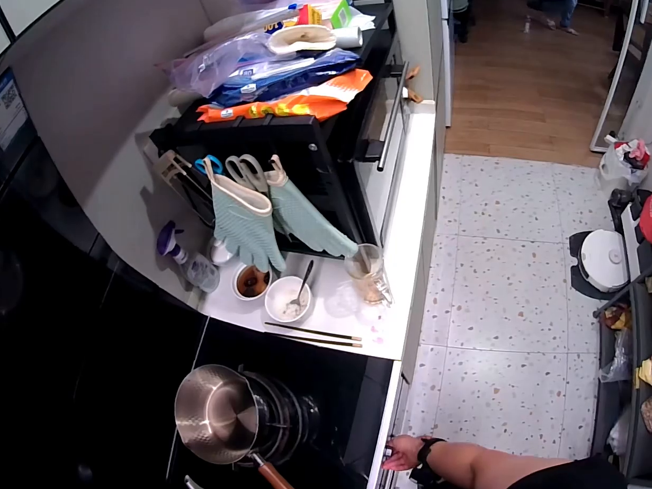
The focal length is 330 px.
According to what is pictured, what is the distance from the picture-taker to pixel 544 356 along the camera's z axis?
1262mm

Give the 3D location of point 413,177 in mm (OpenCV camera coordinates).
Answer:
(254, -195, 915)

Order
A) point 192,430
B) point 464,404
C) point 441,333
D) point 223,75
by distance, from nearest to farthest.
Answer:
point 223,75, point 192,430, point 464,404, point 441,333

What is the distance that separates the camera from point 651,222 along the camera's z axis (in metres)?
0.833

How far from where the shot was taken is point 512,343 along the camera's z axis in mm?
1325

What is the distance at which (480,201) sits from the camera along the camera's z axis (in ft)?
5.745

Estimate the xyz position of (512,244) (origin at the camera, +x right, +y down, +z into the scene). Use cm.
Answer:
(100.9, 1.2, 156.6)

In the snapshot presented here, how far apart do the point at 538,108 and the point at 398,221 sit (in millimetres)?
2224

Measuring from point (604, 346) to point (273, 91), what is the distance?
5.628ft

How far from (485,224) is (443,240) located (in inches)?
10.89

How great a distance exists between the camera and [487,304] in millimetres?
1463

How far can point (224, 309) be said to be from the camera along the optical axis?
0.875 m

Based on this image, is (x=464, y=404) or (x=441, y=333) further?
(x=441, y=333)

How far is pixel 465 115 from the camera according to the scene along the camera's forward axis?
2.251 meters

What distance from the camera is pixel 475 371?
134.6cm

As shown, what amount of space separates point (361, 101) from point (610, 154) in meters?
1.788

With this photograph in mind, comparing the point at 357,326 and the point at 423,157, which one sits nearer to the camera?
the point at 357,326

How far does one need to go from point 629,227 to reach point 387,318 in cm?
143.9

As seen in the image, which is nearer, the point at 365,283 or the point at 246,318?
the point at 365,283

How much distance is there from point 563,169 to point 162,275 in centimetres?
227.0

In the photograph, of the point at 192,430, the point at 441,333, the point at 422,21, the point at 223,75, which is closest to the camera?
the point at 223,75

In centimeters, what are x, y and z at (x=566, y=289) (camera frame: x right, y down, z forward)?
(125.4, 26.0, 136.5)

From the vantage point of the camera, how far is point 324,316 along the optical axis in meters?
0.772
